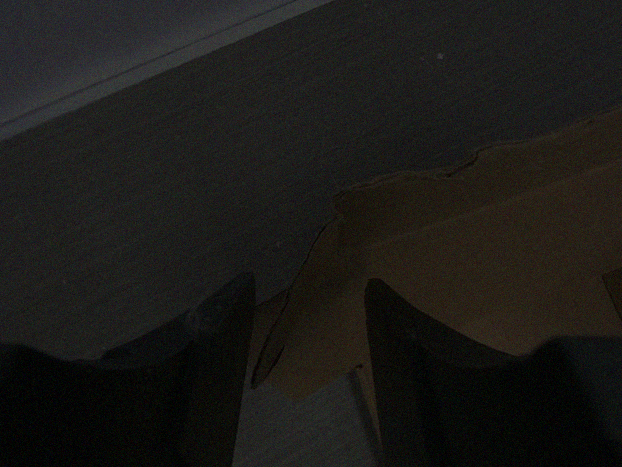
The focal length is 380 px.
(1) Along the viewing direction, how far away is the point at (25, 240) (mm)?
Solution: ~356 mm.
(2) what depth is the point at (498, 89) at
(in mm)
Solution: ~397 mm.
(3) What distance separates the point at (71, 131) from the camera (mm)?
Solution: ~372 mm.
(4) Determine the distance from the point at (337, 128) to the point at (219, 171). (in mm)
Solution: ~126 mm.
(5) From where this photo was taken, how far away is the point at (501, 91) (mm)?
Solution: ~396 mm.
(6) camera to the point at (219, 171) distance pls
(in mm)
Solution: ~373 mm.
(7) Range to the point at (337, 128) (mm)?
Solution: ~384 mm.
